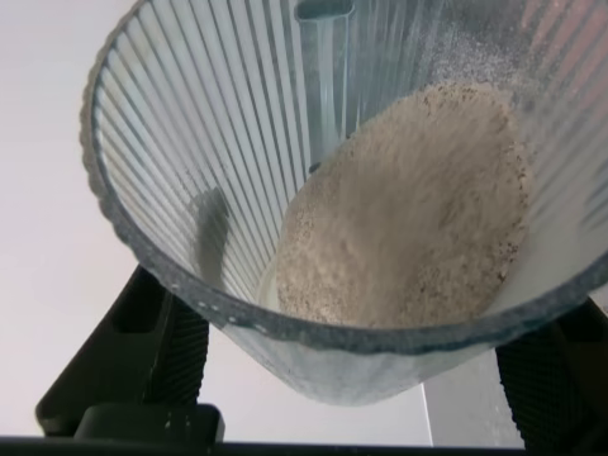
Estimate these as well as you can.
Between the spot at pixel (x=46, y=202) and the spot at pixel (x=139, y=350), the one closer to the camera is the spot at pixel (x=139, y=350).
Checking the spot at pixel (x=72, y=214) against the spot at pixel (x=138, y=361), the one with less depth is the spot at pixel (x=138, y=361).
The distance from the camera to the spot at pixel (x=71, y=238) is 485 millimetres.
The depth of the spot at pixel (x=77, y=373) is 71 millimetres.
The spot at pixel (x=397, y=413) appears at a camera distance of 699 millimetres.
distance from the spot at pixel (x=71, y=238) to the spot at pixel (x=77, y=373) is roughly 476 millimetres
